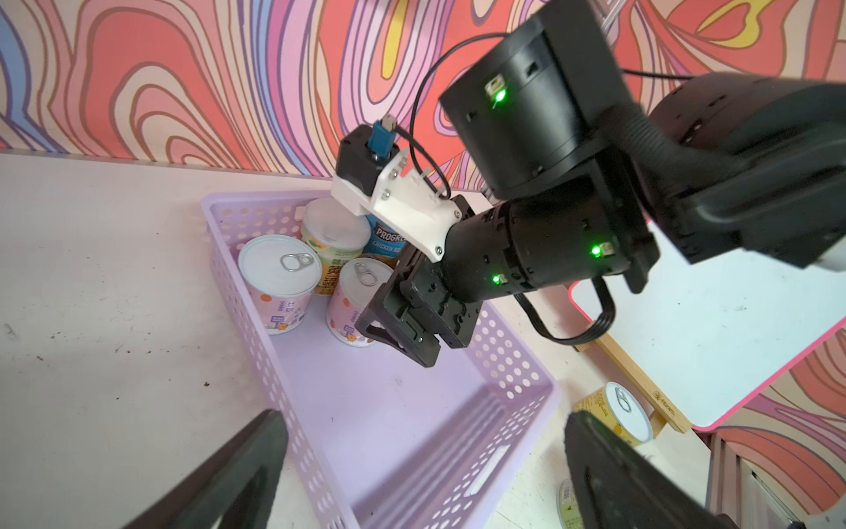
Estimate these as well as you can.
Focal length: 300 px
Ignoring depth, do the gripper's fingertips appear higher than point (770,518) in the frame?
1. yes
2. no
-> 1
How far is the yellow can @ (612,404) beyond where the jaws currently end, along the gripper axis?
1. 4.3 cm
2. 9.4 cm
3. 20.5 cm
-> 3
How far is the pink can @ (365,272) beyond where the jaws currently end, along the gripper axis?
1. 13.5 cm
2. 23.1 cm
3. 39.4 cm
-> 2
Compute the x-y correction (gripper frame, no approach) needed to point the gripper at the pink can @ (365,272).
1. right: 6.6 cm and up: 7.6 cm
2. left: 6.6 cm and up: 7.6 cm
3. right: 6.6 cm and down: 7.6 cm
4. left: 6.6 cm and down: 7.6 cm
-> 4
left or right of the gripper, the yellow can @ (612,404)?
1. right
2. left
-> 1
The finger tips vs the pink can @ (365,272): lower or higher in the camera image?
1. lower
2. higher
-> 1
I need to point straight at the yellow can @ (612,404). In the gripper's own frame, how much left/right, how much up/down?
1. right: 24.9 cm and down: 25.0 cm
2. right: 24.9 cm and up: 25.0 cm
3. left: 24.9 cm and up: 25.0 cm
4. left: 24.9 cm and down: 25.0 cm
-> 1
